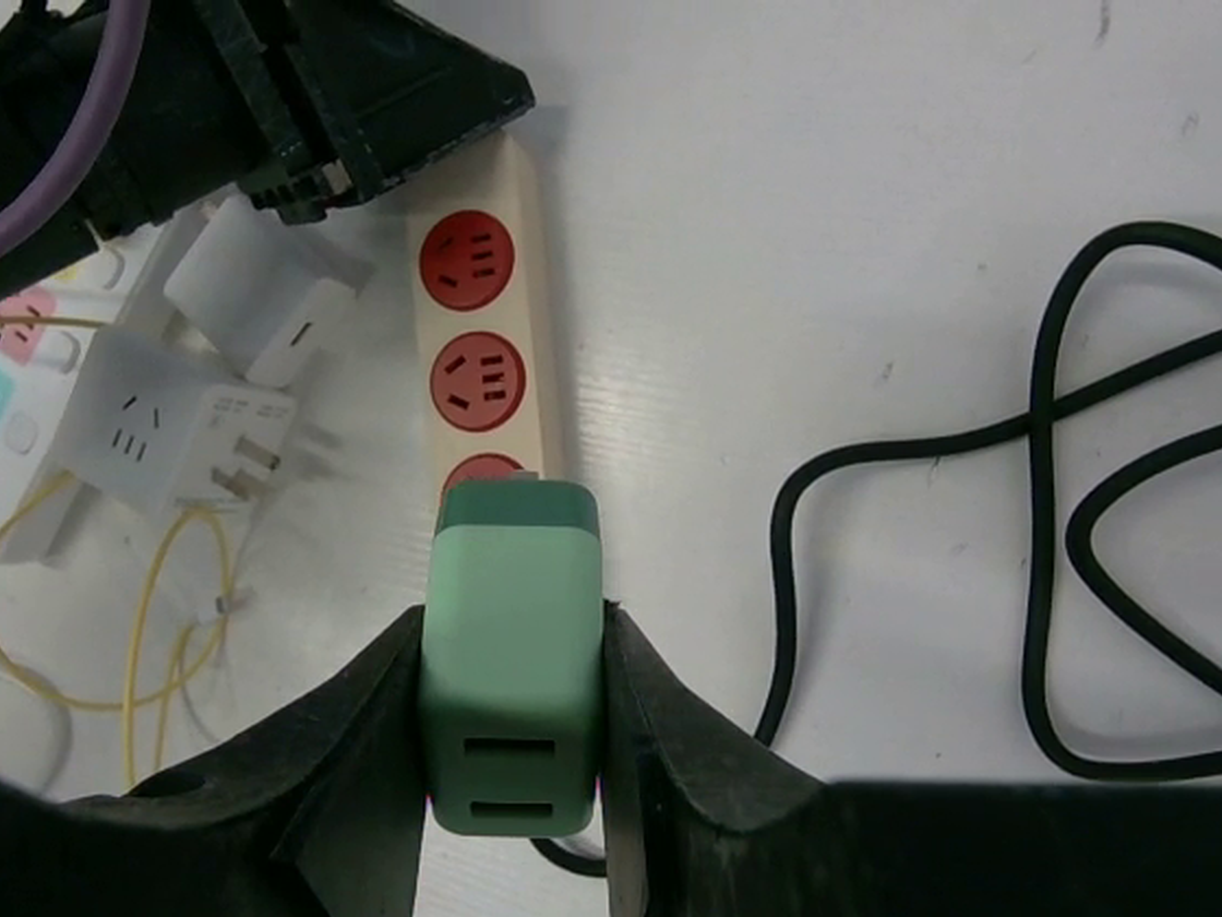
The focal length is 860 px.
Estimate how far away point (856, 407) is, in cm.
30.6
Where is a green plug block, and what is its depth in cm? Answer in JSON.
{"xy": [513, 616], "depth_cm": 12.2}
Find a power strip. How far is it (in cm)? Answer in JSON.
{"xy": [474, 208], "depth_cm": 31.6}
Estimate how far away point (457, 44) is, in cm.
28.9
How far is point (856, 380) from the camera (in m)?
0.306
